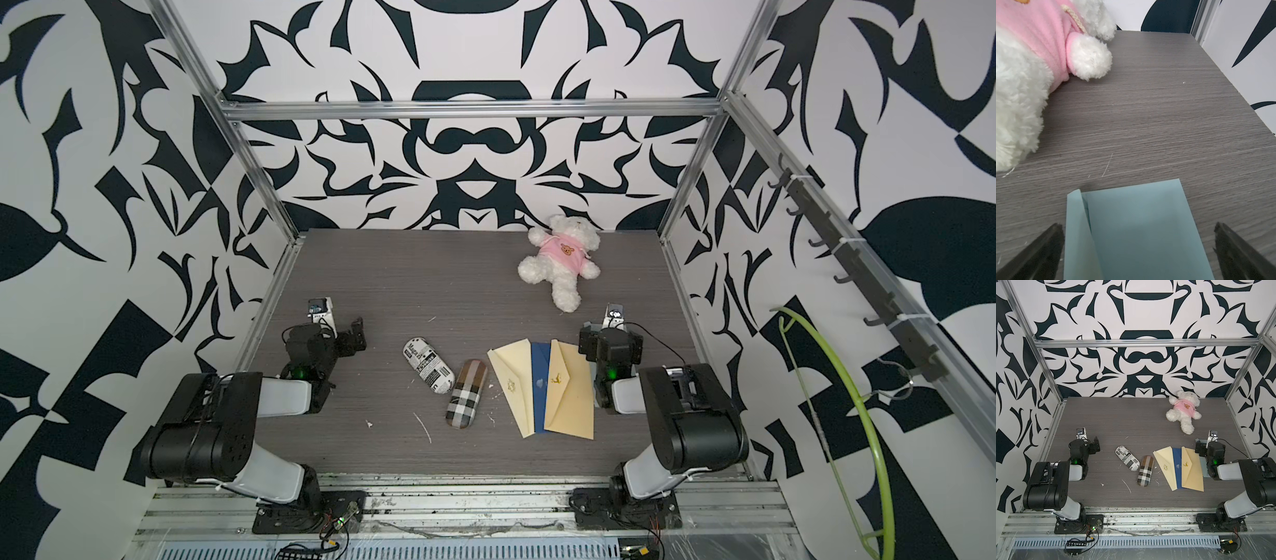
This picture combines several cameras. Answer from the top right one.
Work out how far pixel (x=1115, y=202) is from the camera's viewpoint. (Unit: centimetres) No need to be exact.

Around 14 cm.

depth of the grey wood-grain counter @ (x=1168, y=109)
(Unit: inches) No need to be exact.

Its depth is about 9 in.

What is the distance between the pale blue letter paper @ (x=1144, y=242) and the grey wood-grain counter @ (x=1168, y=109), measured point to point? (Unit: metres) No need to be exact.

I get 0.16 m.

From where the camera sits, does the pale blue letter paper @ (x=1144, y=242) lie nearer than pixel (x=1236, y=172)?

yes

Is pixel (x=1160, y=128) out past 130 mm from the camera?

yes

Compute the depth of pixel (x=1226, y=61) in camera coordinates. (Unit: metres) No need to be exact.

Roughly 0.38 m from the viewpoint.

